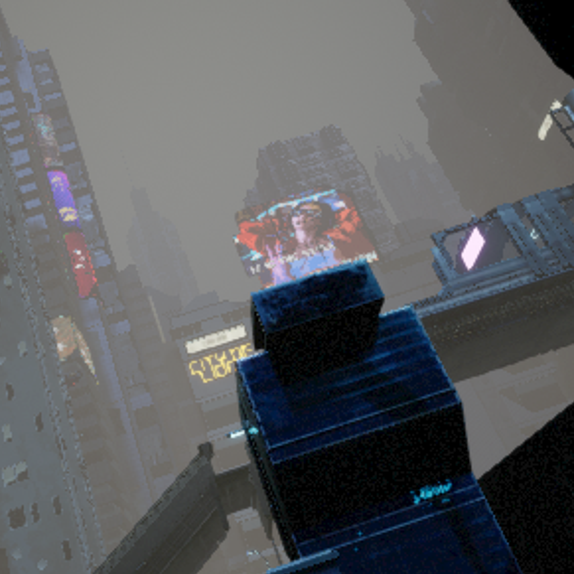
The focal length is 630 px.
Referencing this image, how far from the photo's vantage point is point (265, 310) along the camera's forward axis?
567cm

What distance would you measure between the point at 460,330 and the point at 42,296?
1627 inches

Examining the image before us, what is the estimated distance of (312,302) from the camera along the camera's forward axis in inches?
225

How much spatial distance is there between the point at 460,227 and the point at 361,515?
19.0 meters

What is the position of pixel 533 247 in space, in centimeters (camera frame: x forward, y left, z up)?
(2290, -814, 105)

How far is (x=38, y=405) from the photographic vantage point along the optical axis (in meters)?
41.3

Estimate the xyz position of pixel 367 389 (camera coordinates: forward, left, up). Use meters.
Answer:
(5.61, -0.69, -0.94)

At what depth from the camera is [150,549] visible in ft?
57.4

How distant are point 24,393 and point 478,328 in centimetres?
3234

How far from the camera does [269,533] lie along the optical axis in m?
21.0

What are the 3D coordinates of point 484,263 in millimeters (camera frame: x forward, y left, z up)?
(27853, -7997, 673)

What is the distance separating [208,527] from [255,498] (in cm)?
272

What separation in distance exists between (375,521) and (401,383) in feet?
4.08

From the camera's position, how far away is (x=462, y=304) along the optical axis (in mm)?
21209

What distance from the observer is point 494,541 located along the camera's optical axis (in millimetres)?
5406

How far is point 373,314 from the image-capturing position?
5986 millimetres

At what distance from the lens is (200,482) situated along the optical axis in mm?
18629
